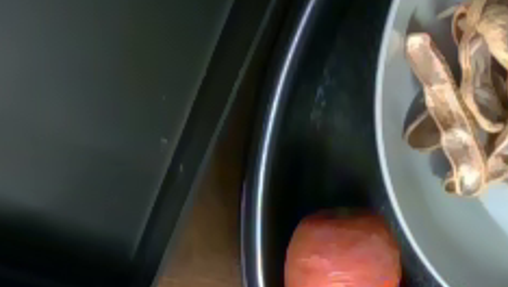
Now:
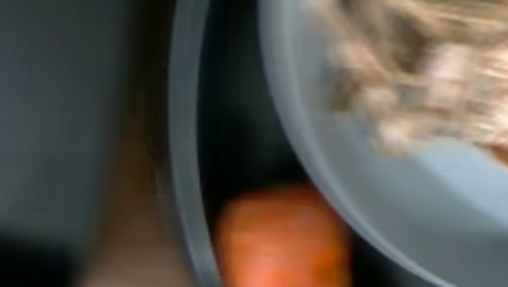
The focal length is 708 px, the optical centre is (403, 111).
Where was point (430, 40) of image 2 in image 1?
out of view
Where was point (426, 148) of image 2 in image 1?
[493, 192]
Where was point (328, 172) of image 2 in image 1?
[395, 204]
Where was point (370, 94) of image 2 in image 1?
[451, 135]
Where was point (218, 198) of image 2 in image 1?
[291, 219]
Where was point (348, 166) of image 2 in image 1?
[415, 200]
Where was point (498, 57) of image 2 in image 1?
out of view
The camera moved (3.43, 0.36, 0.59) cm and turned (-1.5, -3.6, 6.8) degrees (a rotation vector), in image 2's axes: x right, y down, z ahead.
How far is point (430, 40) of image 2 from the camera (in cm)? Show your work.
Match in image 1: out of view, so can't triangulate
Estimated depth ≈ 18.2 cm
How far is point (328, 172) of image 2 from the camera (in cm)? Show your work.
Match in image 1: (395, 204)
Lens distortion: small
Corrected for the turn = (395, 204) rotated by (1.5, 3.6, -6.8) degrees = (449, 183)
Shift in x = 449 - 328 = 121 px
Pixels from centre = 449 - 403 = 46 px
Depth = (focal length * move right - pixels from centre * move ahead) / shift = (708 * 3.43 - 46 * 0.59) / 121 = (2428.44 - 27.14) / 121 = 2401.3 / 121 = 19.8 cm
